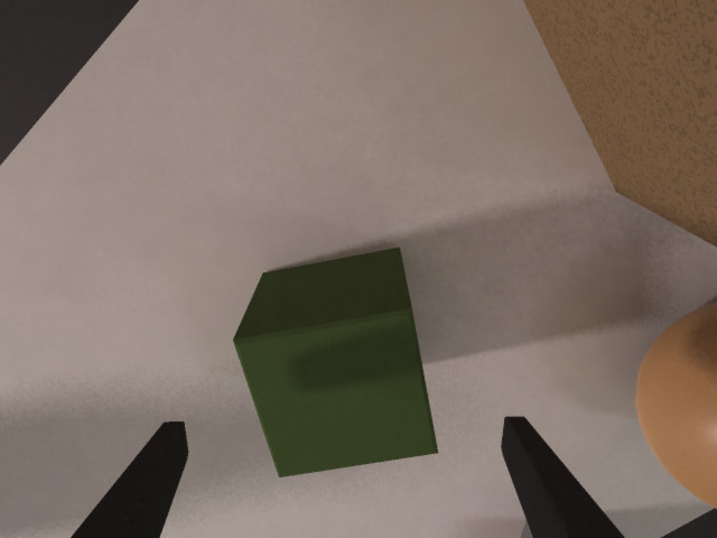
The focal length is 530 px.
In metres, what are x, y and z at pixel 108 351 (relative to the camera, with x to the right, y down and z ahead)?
(-0.078, 0.026, 0.164)

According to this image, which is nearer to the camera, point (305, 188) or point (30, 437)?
point (305, 188)

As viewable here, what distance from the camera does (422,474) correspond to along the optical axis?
7.17 inches

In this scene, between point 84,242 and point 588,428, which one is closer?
point 84,242

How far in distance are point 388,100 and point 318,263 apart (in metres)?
0.05

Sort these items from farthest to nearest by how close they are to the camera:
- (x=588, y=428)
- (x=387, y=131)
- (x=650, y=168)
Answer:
(x=588, y=428) → (x=387, y=131) → (x=650, y=168)

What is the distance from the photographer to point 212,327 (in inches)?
6.33

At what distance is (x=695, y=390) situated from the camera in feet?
0.41

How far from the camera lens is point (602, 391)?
0.554 ft

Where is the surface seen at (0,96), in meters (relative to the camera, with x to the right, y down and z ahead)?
(-0.092, -0.044, 0.136)

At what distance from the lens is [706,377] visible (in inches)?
4.84

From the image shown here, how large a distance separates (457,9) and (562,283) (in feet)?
0.26

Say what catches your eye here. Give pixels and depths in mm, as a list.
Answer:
- cube (336,364): 118 mm

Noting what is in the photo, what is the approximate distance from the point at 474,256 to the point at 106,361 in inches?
4.64

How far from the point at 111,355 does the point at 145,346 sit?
0.038 feet

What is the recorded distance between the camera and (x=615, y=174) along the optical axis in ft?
0.45

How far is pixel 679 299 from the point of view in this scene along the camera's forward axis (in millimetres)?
156

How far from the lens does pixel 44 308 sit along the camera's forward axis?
6.24 inches
